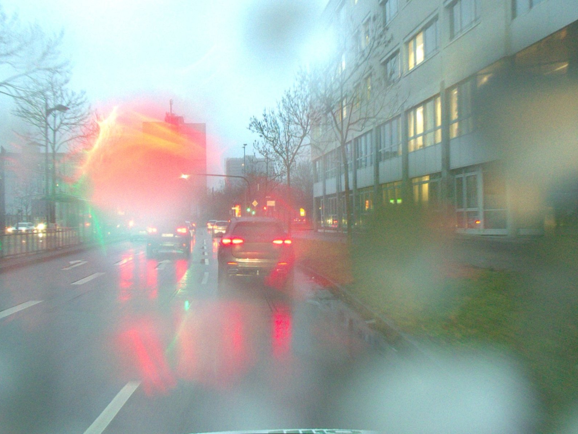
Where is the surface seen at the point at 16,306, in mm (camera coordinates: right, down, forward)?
(-4877, 1528, 10403)

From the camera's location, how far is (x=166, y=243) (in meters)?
24.8

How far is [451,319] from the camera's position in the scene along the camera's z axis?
7676 millimetres

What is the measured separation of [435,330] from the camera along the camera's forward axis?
7.38 metres

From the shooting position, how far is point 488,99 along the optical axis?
25562 mm

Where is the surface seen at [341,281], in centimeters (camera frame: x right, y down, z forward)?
(122, 143, 1347)

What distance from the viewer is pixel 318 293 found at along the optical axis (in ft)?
43.3

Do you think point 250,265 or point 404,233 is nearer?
point 250,265

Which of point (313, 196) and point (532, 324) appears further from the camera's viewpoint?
point (313, 196)

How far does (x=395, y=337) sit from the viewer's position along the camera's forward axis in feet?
24.7

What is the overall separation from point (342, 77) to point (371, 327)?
35.8 ft

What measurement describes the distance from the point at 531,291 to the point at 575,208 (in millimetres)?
15117

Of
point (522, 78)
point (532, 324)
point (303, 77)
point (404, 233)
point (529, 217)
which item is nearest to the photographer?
point (532, 324)

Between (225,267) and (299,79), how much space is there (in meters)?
7.30

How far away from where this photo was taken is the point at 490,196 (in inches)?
943

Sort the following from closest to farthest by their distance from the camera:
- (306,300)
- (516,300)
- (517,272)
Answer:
(516,300) → (517,272) → (306,300)

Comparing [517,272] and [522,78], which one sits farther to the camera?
[522,78]

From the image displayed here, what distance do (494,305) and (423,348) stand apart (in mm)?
1777

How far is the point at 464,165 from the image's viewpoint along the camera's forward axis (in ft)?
82.3

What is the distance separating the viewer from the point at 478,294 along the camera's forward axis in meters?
9.36

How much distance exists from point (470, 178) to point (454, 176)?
3.23 ft

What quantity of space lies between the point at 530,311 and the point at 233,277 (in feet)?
23.6

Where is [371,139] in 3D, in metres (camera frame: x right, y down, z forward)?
(5.46, -4.88, 38.83)
